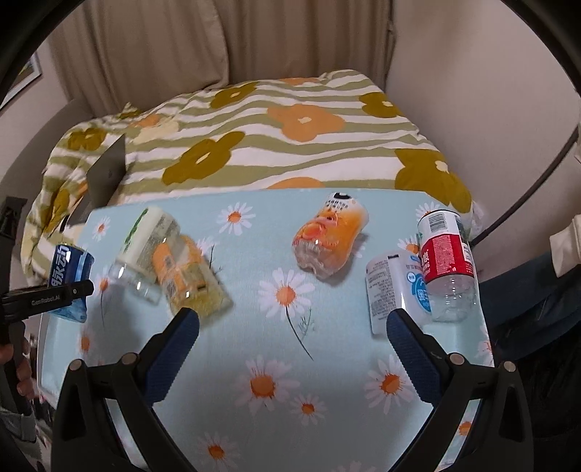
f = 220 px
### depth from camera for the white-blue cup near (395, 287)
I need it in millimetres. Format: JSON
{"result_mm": 185}

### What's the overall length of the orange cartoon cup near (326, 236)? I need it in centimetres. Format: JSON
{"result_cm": 9.3}

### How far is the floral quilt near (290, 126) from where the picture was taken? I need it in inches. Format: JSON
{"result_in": 28.4}

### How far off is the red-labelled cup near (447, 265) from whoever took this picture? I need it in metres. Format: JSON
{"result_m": 0.195}

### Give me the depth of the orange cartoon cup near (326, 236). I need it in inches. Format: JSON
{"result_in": 8.4}

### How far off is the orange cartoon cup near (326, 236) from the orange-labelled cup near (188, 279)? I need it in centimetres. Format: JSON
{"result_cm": 14.0}

